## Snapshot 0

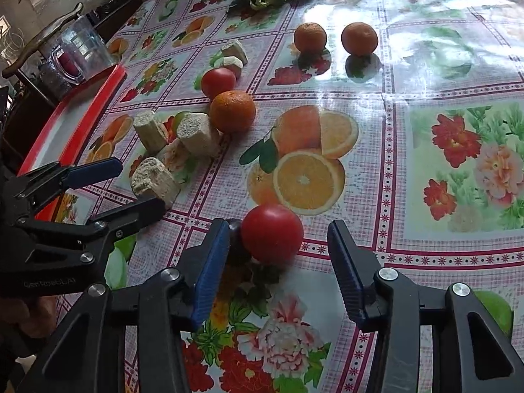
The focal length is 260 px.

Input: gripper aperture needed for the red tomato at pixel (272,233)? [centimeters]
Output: 3.3
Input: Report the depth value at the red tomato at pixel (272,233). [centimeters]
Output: 12.2
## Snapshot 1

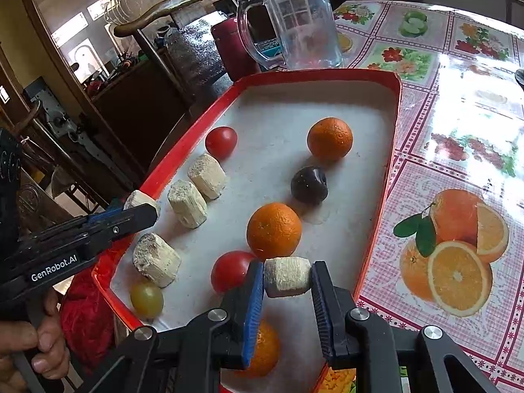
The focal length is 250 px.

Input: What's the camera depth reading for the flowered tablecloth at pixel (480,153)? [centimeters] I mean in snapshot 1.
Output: 16.3
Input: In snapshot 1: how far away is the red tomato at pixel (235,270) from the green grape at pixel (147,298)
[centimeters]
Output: 7.7
